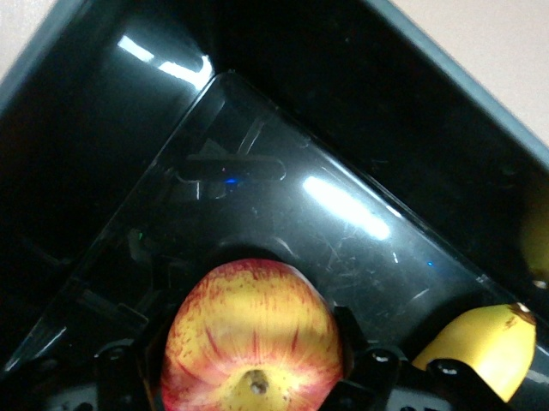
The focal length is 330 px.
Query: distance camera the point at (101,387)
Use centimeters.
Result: about 9.3 centimetres
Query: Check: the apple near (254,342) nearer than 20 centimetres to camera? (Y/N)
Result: Y
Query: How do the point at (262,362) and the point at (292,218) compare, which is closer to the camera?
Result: the point at (262,362)
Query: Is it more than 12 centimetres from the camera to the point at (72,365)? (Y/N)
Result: Y
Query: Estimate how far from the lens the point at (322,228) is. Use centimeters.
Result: about 17.5 centimetres
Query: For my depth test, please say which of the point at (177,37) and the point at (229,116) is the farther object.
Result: the point at (229,116)
